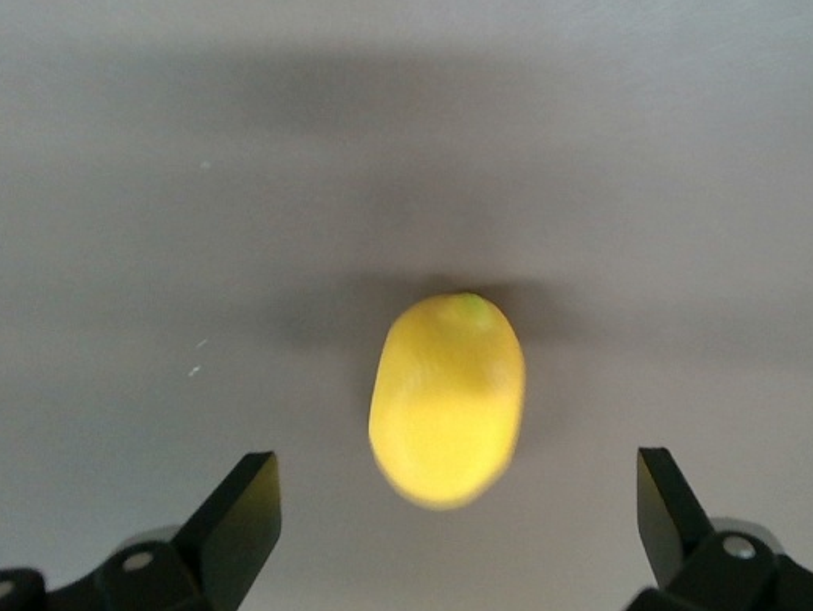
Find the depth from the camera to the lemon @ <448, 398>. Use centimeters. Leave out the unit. 21.9
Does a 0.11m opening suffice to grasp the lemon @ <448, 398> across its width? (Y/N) Y.
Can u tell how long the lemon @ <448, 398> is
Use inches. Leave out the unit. 3.4
